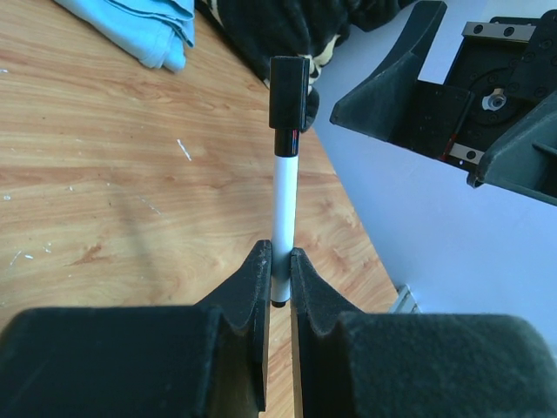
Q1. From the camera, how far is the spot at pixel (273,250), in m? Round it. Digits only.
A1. 0.14

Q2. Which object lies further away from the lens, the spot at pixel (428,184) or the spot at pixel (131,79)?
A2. spot at pixel (428,184)

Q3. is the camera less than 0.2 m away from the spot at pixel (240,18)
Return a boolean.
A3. false

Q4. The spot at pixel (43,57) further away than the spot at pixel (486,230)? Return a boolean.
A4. false

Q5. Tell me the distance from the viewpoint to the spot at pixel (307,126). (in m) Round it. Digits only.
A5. 0.64

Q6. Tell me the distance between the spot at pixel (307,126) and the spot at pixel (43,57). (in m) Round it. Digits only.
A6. 0.44

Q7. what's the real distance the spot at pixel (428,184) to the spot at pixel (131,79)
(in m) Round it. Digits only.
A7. 0.53

